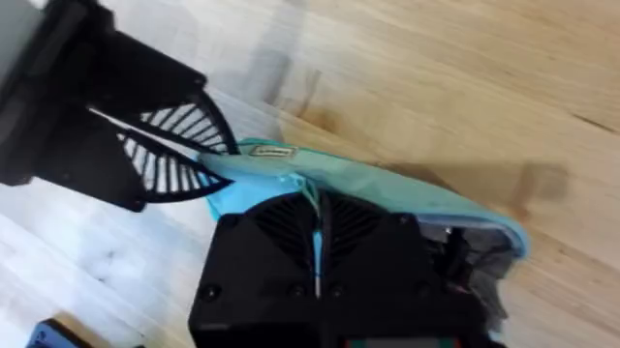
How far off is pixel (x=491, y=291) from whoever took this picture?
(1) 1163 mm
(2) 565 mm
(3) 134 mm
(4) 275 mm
4

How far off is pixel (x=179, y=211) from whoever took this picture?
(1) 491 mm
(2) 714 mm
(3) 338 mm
3

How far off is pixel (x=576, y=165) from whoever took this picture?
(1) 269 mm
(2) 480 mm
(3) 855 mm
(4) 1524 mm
1

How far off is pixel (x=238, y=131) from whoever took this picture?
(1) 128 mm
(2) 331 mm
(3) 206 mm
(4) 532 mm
2

